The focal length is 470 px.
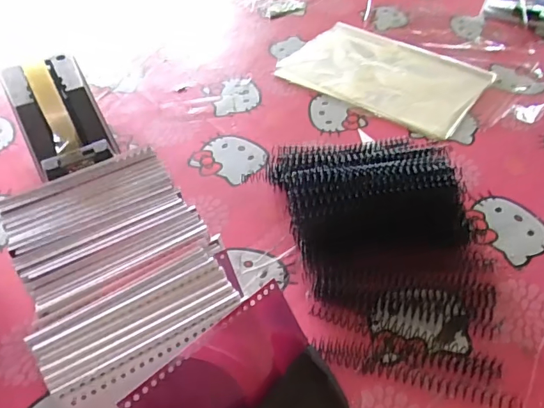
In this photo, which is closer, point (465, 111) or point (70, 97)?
point (70, 97)

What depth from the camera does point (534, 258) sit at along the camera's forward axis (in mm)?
425

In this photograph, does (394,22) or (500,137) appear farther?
(394,22)

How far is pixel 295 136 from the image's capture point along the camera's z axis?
561mm

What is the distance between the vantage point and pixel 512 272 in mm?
417

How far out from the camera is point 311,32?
0.72m

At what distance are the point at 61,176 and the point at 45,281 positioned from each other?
0.329 feet

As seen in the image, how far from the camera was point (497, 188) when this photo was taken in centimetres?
48.6

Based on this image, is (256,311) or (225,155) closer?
(256,311)

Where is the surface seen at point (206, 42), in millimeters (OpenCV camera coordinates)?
(-101, -249, 735)

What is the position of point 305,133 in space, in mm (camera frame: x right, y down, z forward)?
(41, -85, 564)

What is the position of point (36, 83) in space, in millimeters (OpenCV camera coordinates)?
(-214, -110, 443)

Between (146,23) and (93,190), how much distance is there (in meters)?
0.50

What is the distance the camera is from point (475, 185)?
492 millimetres

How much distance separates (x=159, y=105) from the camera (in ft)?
2.03

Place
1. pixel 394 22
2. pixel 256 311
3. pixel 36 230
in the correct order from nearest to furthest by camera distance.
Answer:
1. pixel 256 311
2. pixel 36 230
3. pixel 394 22

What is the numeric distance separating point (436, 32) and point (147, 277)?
599 millimetres

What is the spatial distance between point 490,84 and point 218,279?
472 millimetres

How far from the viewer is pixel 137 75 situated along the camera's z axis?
0.67m

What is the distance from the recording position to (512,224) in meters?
0.45

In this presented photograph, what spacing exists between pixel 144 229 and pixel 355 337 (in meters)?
0.19

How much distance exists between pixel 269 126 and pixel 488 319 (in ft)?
1.08

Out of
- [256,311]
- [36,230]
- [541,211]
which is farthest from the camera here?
[541,211]
